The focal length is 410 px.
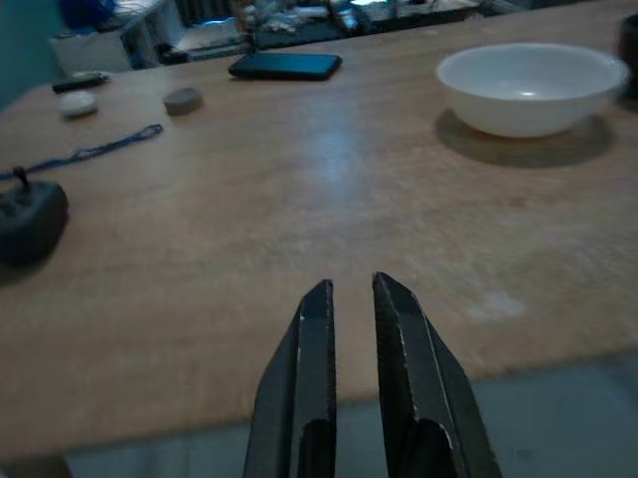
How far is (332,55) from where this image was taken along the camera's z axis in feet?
2.104

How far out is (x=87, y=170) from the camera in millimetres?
458

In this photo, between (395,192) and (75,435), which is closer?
(75,435)

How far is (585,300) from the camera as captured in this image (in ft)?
0.754

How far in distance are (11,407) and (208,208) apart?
0.649 ft

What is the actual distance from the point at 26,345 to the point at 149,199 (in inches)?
6.82

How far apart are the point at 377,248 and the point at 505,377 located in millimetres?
118

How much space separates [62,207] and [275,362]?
0.344 meters

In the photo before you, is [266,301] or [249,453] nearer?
[249,453]

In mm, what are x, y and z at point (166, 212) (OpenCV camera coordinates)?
(-136, -24, 371)

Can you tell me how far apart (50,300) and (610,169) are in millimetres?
434

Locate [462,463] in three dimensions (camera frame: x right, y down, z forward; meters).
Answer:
(0.021, 0.033, 0.060)

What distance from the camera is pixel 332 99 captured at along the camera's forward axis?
53.0 centimetres

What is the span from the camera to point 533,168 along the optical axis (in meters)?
0.343

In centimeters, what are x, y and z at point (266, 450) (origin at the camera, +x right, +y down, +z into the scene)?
(-0.8, 3.2, 6.3)

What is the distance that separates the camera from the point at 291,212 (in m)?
0.343

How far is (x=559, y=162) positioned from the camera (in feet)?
1.128

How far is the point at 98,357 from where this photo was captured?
0.790ft

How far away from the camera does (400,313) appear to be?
3.30 inches

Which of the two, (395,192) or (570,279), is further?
(395,192)

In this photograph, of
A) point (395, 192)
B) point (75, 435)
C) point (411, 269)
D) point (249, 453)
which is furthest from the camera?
point (395, 192)

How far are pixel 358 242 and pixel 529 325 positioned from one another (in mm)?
122

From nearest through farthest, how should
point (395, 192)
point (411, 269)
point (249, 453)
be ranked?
1. point (249, 453)
2. point (411, 269)
3. point (395, 192)
